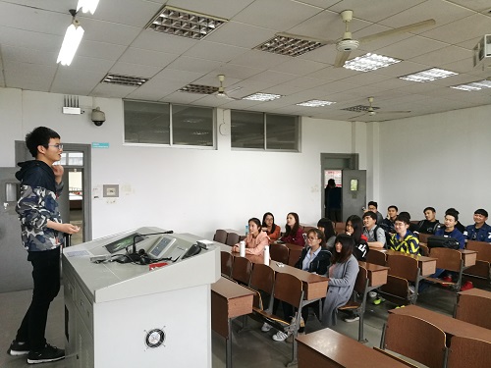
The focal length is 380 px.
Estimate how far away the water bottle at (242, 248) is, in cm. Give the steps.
Opposite edges: (242, 240), (242, 257)
True size ≈ 22.5 cm
Size in the image = 257 − 240 = 17 px
Distance from the camera = focal length × true size / size in the image = 380 × 22.5 / 17 = 502.9 cm
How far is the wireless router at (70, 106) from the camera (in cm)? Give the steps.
Opposite edges: (62, 108), (81, 108)
True size ≈ 32.7 cm
Size in the image = 81 − 62 = 19 px
Distance from the camera = focal length × true size / size in the image = 380 × 32.7 / 19 = 654.0 cm
